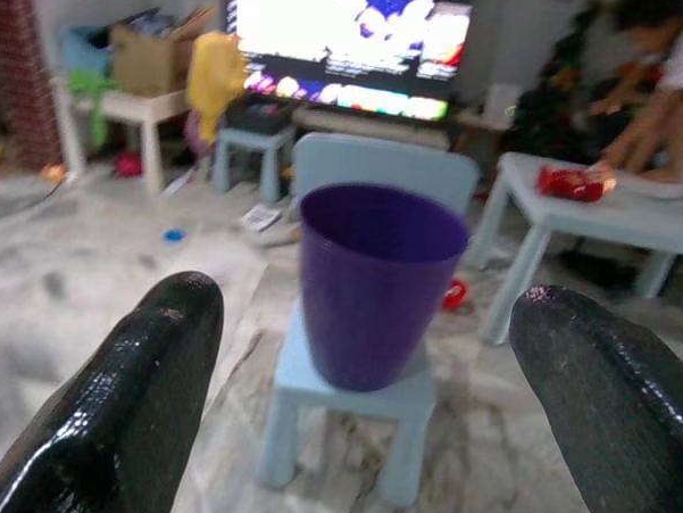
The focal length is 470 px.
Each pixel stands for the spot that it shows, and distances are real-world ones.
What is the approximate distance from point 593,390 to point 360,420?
114.0cm

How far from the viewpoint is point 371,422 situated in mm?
1144

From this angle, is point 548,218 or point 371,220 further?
point 548,218

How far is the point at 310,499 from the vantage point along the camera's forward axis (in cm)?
95.6

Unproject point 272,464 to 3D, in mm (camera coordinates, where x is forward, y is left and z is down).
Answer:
(929, 142, 424)

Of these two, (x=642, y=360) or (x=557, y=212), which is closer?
(x=642, y=360)

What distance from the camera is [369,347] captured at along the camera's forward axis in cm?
78.6

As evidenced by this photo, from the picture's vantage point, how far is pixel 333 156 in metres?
0.944

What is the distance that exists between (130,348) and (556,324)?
0.076m

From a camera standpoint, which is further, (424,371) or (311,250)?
(424,371)

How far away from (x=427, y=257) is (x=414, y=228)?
6.2 centimetres

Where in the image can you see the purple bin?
(377, 281)

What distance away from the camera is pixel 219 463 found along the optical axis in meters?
0.999

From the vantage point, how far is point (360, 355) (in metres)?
0.795

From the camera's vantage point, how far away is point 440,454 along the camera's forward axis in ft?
3.583

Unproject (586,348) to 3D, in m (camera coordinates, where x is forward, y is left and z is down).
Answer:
(0.077, -0.041, 0.015)

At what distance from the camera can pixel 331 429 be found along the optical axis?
3.648 ft
